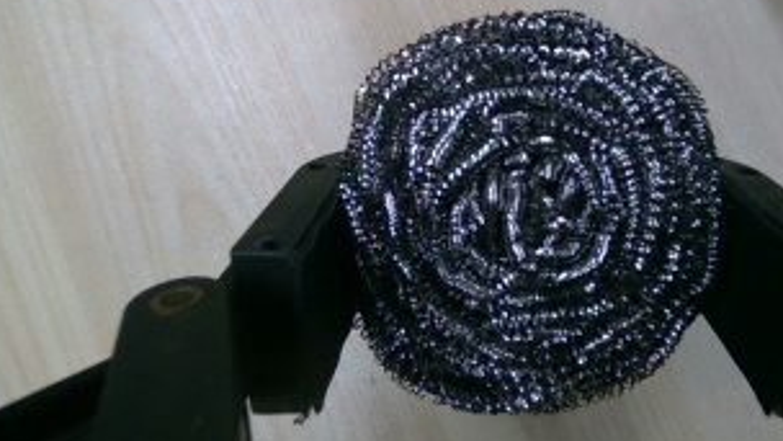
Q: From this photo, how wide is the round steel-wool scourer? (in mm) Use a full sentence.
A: Edge to edge, the round steel-wool scourer spans 51 millimeters.
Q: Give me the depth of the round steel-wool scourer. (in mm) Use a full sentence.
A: From where the picture was taken, the round steel-wool scourer is about 75 millimeters away.
